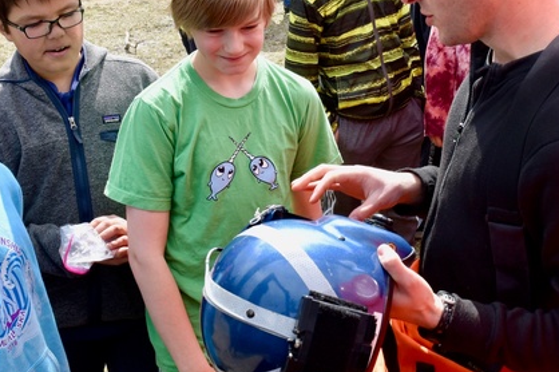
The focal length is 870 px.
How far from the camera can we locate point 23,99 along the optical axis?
2.65 m

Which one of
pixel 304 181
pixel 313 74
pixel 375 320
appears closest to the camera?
pixel 375 320

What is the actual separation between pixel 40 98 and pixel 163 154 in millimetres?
541

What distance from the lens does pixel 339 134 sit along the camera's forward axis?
13.5 ft

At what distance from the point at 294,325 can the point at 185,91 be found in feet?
2.97

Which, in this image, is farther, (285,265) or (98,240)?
(98,240)

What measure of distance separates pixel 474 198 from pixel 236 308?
543 mm

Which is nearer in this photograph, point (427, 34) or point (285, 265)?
point (285, 265)

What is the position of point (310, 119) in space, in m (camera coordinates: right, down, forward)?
(0.10, -0.20, 2.64)

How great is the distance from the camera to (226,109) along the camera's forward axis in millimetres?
2428

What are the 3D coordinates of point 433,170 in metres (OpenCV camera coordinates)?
(0.43, -0.04, 2.38)

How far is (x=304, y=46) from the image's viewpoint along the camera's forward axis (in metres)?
3.98

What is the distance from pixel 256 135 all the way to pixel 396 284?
0.87 metres

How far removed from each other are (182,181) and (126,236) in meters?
0.29

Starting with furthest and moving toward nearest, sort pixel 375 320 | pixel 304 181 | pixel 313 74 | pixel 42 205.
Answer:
1. pixel 313 74
2. pixel 42 205
3. pixel 304 181
4. pixel 375 320

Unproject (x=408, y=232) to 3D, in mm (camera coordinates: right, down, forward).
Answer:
(641, 226, 4294)

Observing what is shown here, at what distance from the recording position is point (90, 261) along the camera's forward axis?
2.51 m

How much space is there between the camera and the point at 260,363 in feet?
5.85

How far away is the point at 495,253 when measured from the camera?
179 centimetres

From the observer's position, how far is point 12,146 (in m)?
2.65

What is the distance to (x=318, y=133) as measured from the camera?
266cm

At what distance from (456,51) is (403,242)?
2059 millimetres

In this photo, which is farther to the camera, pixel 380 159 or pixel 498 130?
pixel 380 159
